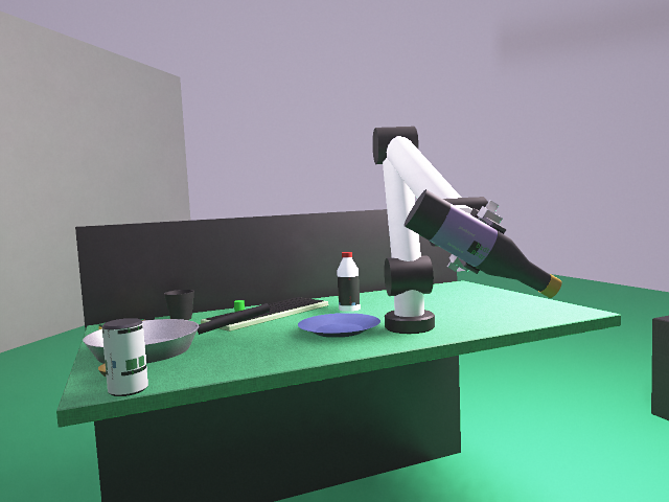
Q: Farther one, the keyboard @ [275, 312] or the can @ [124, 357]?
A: When the keyboard @ [275, 312] and the can @ [124, 357] are compared by camera distance, the farther is the keyboard.
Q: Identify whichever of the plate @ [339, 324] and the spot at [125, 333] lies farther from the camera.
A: Of the plate @ [339, 324] and the spot at [125, 333], the more distant from the viewpoint is the plate @ [339, 324].
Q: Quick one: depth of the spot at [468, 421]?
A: In camera coordinates, the spot at [468, 421] has a depth of 7.5 ft.
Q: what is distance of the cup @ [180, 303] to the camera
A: The distance between the lens and the cup @ [180, 303] is 4.7 ft.
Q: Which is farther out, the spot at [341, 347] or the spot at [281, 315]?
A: Of the spot at [341, 347] and the spot at [281, 315], the one with the larger depth is the spot at [281, 315].
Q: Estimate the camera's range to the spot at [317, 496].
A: The camera is separated from the spot at [317, 496] by 5.8 ft.
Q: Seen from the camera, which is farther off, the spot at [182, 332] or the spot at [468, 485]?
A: Between the spot at [182, 332] and the spot at [468, 485], the object deeper in the scene is the spot at [468, 485].
